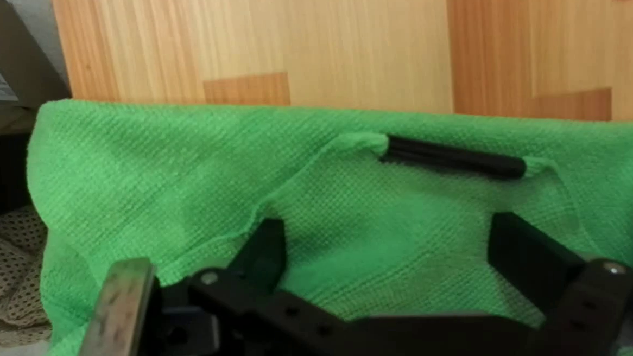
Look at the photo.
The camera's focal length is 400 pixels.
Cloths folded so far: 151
- Quick one: depth of the short black strip near 451,157?
- around 15.1 cm
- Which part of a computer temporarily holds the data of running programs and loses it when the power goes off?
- RAM (random-access memory)
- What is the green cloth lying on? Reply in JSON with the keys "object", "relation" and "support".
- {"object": "green cloth", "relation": "on", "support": "wooden surface"}
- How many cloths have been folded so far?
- So far, 151 cloths have been folded.
- Please determine whether the surface at 240,128 is closer to the camera than the surface at 190,332. (Y/N)
- N
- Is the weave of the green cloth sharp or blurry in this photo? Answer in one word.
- Sharp
- Along the viewing direction, how far away is the beige dotted cloth near 9,278?
- around 64.9 cm
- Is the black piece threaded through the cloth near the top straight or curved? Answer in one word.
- Straight
- How far does the spot near 23,50 lie from the point of view of this shot?
- around 62.8 cm
